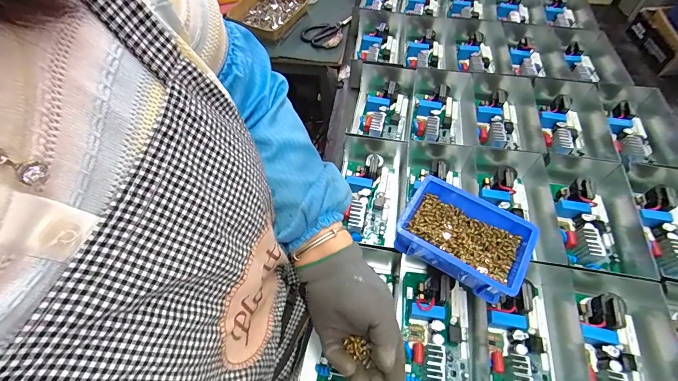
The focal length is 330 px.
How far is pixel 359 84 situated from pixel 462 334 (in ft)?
1.621

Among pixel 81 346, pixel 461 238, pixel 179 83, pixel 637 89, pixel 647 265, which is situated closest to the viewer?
pixel 81 346

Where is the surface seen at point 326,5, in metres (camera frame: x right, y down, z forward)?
(-0.037, -0.528, 0.940)

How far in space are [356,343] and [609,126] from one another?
60.8 cm

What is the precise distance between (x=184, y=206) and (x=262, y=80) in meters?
0.192

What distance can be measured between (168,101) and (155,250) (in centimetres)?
8.1

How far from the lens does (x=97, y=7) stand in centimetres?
15.8

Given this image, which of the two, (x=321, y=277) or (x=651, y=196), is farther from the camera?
(x=651, y=196)

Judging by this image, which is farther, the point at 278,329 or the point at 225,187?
the point at 278,329

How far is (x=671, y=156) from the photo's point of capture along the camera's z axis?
1.934 ft

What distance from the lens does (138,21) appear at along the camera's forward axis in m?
0.173

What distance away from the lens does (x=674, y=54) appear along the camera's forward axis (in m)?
0.718

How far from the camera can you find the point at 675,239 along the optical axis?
46.5 centimetres

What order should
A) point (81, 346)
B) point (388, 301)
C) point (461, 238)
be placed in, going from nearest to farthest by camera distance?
point (81, 346)
point (388, 301)
point (461, 238)

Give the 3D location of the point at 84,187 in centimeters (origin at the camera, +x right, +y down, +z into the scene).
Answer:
(-11.8, -0.1, 15.3)

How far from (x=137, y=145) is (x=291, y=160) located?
0.176 meters

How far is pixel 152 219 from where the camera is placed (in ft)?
0.561

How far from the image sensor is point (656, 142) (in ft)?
2.018

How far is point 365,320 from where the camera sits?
1.032ft

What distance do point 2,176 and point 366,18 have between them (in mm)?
809

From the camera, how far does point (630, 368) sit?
404mm

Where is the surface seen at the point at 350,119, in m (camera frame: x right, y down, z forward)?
(0.023, -0.140, 0.653)

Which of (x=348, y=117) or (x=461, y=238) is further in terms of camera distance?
(x=348, y=117)
